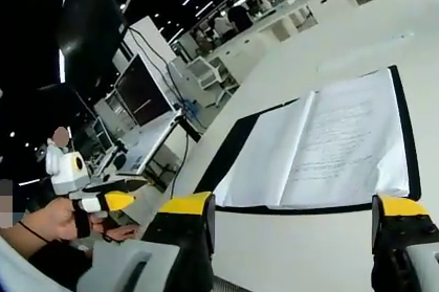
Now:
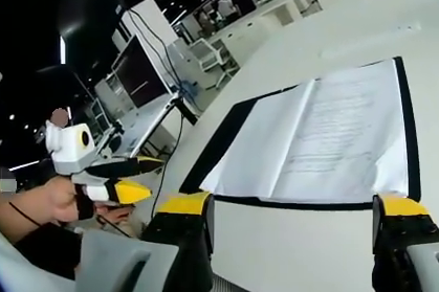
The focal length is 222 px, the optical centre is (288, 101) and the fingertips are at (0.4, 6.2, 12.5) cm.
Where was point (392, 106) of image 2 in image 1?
[389, 112]
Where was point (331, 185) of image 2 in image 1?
[336, 190]
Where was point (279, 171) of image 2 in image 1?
[285, 180]
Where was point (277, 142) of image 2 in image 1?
[281, 154]
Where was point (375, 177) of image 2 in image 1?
[377, 179]
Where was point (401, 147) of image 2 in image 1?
[400, 149]
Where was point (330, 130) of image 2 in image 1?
[332, 138]
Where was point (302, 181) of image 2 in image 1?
[308, 188]
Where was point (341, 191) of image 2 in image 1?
[345, 194]
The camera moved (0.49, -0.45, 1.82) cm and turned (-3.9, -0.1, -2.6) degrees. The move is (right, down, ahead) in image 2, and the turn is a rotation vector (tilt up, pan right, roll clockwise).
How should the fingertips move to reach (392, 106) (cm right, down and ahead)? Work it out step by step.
Match in image 1: (389, 112)
Lens distortion: small
With the camera's turn undone = (389, 112) rotated by (3.9, 0.1, 2.6) degrees = (389, 101)
Shift in y = 101 − 106 = -5 px, too small to triangulate
Depth by eye ≈ 31.4 cm
Right of the camera ≈ 15.9 cm
Down from the camera ≈ 0.7 cm
From the fingertips = (right, down, depth) − fingertips = (15.9, 0.7, 31.4) − (0.4, 6.2, 12.5) = (15.5, -5.5, 18.9) cm
Would closing now pinch that exact spot? no
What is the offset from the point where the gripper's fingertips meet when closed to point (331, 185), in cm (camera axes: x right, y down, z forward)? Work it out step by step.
Match in image 1: (336, 190)
Lens distortion: too large to triangulate
Depth by eye ≈ 25.9 cm
Right of the camera ≈ 5.3 cm
Down from the camera ≈ 10.5 cm
From the fingertips = (right, down, depth) − fingertips = (5.3, 10.5, 25.9) − (0.4, 6.2, 12.5) = (4.9, 4.3, 13.4) cm
Would closing now pinch that exact spot? no
